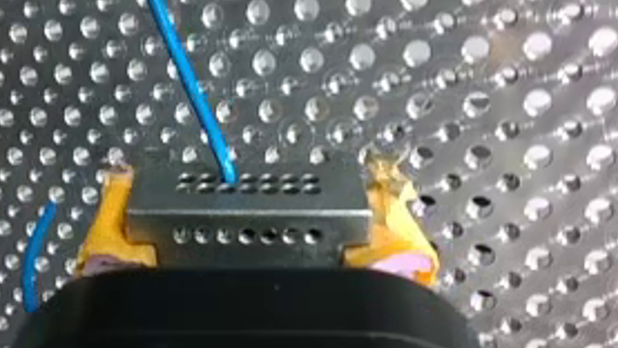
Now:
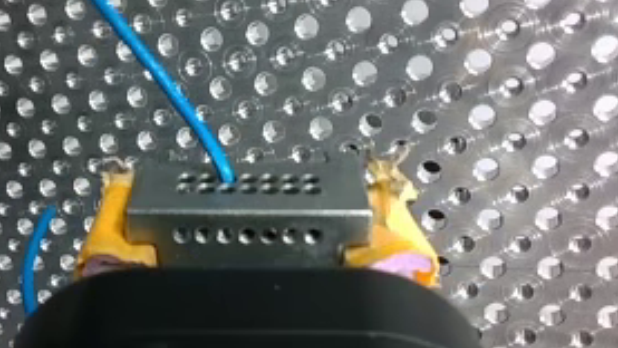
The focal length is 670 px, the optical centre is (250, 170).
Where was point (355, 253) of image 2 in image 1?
on the gripper
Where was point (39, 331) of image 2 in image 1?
on the gripper
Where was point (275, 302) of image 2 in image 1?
on the gripper
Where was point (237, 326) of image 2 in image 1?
on the gripper
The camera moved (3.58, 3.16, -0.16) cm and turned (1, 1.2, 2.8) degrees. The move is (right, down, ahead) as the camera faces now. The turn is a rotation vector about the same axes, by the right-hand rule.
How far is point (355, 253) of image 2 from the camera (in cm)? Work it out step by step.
Match in image 1: it moves with the camera, so can't triangulate
Depth by eye ≈ 11.6 cm
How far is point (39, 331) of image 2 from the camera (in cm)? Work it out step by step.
Match in image 1: it moves with the camera, so can't triangulate
Depth by eye ≈ 8.4 cm
